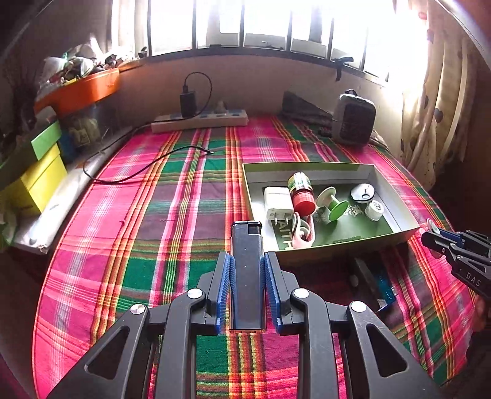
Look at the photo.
<question>quick one: x, y, z of the power strip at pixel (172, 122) from the camera in centimetres? axes x right, y down, z forward.</question>
<answer>(-18.7, -22.2, 42.7)</answer>
<question>Report x, y, z in centimetres for the white charger, relative to the camera, with axes x right, y down, z forward.</question>
<answer>(3.9, -0.3, 22.1)</answer>
